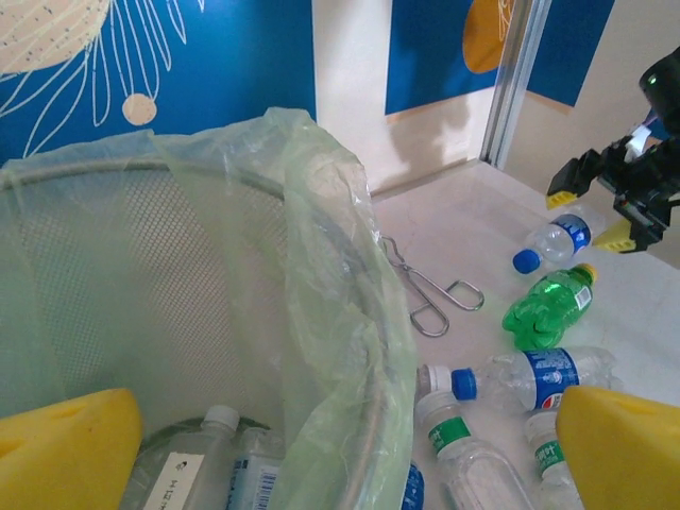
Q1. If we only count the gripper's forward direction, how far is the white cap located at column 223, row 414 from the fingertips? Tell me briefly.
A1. About 200 mm.

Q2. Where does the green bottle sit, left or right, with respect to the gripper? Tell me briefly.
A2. Right, no doubt.

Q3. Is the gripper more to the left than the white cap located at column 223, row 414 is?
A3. no

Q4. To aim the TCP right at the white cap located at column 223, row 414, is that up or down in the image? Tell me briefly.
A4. Down, toward the white cap located at column 223, row 414.

